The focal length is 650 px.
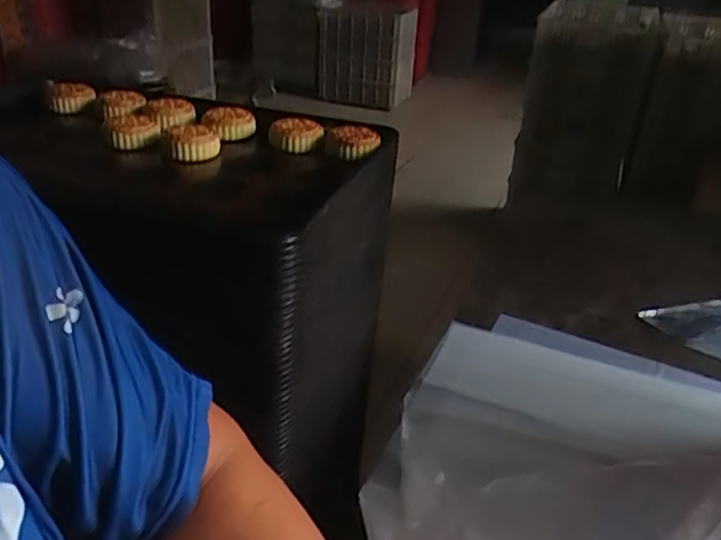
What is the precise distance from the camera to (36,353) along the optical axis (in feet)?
0.871

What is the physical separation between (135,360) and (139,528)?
88mm

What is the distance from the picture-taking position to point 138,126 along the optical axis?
925mm

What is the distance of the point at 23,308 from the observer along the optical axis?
260 millimetres

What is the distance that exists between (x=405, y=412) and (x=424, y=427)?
39mm

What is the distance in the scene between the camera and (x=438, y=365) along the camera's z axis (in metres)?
0.980

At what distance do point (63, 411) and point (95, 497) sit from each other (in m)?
0.059

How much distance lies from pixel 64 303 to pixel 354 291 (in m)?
0.816

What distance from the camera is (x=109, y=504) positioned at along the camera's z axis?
31.6cm

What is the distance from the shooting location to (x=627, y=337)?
1.190 m

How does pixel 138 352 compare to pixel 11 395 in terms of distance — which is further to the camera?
pixel 138 352

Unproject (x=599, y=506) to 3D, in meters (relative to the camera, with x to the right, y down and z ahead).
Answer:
(0.183, 0.181, 0.502)

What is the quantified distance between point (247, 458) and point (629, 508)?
30.6cm

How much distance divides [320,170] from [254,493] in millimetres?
546

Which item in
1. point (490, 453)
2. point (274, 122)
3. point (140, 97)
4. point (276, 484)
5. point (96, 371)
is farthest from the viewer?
point (140, 97)

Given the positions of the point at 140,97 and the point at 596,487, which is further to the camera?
the point at 140,97

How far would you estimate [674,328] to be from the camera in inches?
43.87

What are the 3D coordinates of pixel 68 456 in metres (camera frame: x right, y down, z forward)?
(-0.128, 0.081, 0.286)

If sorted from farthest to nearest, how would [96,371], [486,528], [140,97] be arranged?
1. [140,97]
2. [486,528]
3. [96,371]

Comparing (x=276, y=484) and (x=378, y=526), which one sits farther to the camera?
(x=378, y=526)

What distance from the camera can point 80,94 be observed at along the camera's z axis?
104.5cm

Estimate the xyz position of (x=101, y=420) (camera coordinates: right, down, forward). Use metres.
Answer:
(-0.115, 0.067, 0.290)

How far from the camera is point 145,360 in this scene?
0.316 metres
